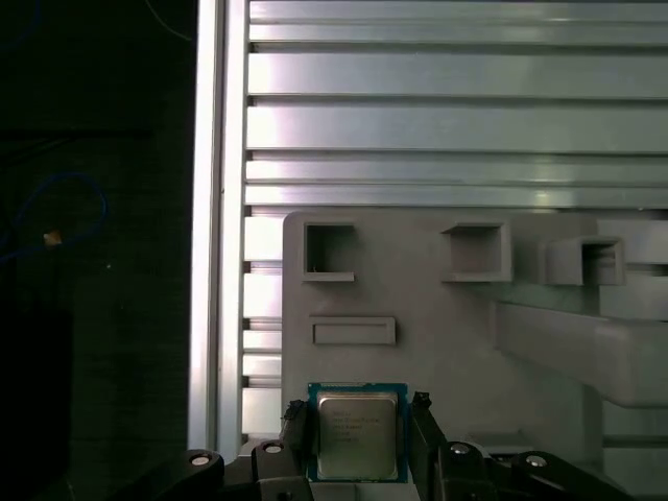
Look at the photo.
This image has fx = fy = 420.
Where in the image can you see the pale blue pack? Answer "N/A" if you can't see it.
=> N/A
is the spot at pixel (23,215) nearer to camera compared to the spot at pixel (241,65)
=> Nope.
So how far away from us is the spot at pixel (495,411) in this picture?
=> About 27.9 centimetres.
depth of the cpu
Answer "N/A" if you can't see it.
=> About 15.0 centimetres.
